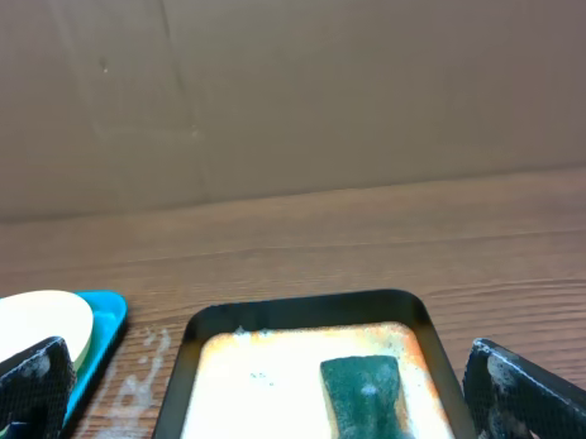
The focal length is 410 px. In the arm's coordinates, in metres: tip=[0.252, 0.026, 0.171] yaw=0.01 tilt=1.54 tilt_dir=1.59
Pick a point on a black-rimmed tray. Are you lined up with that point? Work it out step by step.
Black-rimmed tray: pixel (243, 371)
Going straight down, the gripper lands: below the image
Error right in the image ≈ -0.045 m
Error up in the image ≈ 0.159 m
Image right, in the arm's axes = (cos(yaw), sin(yaw)) = (cos(0.01), sin(0.01)) = (1.000, 0.010)
Image up, in the arm's axes = (-sin(yaw), cos(yaw)) = (-0.010, 1.000)
Move = error right * image right + error up * image up = -0.045 * (1.000, 0.010) + 0.159 * (-0.010, 1.000) = (-0.047, 0.159) m
New position = tip + move = (0.252, 0.026) + (-0.047, 0.159) = (0.205, 0.185) m
Length of the move = sqrt((-0.047)^2 + 0.159^2) = 0.166 m
Lined up (within 0.02 m)? 0.166 >= 0.02, so no
